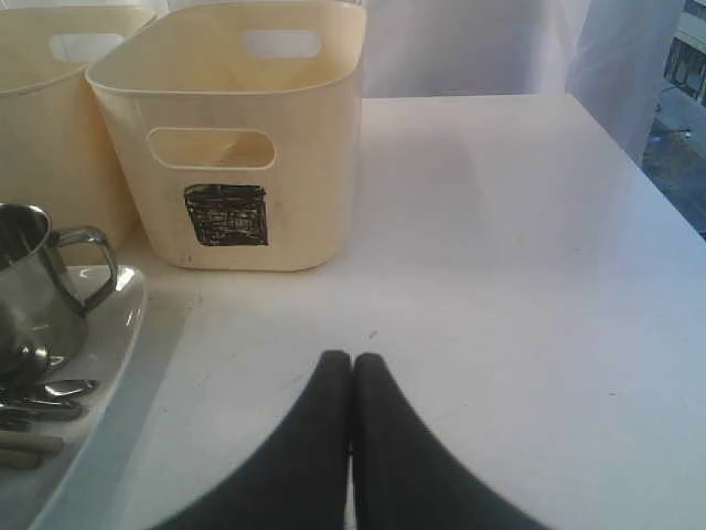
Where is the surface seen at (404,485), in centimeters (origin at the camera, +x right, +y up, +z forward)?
(0.7, -3.1, 6.9)

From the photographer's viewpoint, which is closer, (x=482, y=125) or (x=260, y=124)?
(x=260, y=124)

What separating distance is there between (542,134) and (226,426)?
0.474m

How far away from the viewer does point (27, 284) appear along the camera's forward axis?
0.917 ft

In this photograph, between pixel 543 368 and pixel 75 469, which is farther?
pixel 543 368

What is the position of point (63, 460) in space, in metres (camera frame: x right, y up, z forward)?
(-0.150, -0.113, 0.285)

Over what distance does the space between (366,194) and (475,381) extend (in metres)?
0.232

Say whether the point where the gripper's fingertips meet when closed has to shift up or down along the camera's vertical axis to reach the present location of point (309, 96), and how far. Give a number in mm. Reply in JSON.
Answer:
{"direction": "up", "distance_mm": 112}

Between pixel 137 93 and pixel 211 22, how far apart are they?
252mm

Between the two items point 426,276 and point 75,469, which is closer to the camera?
point 75,469

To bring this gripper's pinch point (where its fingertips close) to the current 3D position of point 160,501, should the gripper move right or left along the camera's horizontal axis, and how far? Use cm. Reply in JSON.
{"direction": "left", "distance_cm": 9.4}

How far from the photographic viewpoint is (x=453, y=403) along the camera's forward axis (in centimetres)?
31.6

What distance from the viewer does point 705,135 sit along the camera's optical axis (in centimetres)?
237.0

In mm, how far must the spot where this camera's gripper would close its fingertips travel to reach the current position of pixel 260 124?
215

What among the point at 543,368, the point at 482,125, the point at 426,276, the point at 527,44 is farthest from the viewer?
the point at 527,44

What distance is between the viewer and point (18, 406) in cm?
29.9

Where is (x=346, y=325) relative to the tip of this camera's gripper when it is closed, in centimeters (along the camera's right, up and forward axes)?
(-0.3, -2.4, 24.9)

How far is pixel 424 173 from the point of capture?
54.2cm

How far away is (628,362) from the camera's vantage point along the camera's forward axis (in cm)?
33.9

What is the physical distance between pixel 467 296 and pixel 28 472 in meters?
0.284

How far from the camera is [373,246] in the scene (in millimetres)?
443

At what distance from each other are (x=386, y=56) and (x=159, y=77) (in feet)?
1.272

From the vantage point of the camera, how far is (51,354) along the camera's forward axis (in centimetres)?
31.7

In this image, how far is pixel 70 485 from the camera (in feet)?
0.914

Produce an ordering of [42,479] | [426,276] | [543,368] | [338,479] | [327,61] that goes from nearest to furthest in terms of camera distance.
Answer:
[338,479]
[42,479]
[543,368]
[426,276]
[327,61]

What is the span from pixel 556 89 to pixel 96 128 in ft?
2.037

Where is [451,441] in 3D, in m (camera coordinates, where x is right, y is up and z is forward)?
(0.054, -0.108, 0.297)
